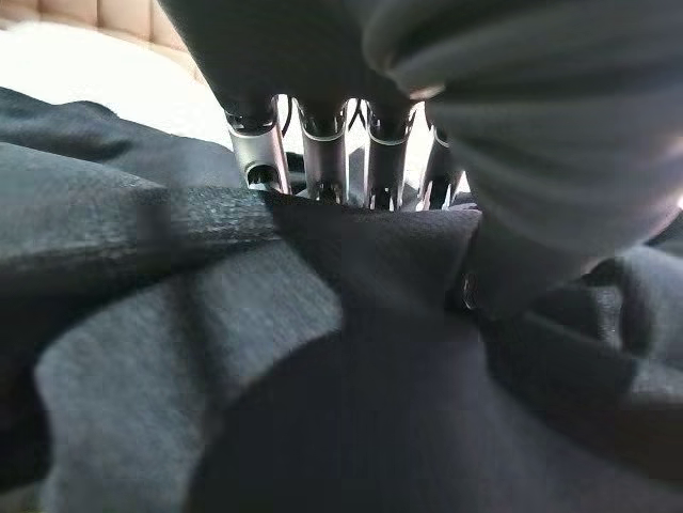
Of pixel x=239, y=122 and pixel x=275, y=387, the camera is farther from pixel x=239, y=122.
Measured from the camera, pixel x=208, y=20 is 6 centimetres away.
The distance between the lens and pixel x=393, y=393 is 8 centimetres.
Along the camera's viewing axis, pixel x=267, y=475 is 6 centimetres out.
The distance separating pixel x=208, y=20 and pixel x=275, y=387 is roughly 7 centimetres.
